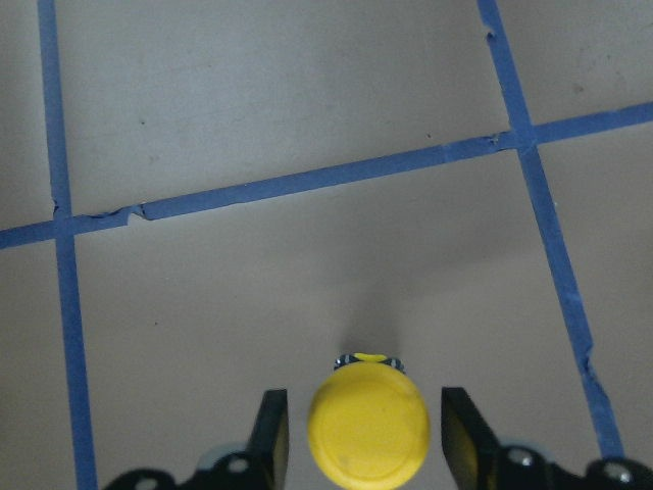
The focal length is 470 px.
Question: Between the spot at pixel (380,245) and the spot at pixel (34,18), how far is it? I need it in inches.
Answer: 9.4 in

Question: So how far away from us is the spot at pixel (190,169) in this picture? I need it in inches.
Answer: 9.7 in

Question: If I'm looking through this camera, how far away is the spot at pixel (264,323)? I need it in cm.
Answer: 22.9 cm

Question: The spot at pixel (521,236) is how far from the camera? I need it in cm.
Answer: 22.6 cm

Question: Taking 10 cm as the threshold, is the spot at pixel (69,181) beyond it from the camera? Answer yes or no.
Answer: Yes

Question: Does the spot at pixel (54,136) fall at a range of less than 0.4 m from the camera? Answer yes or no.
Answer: Yes

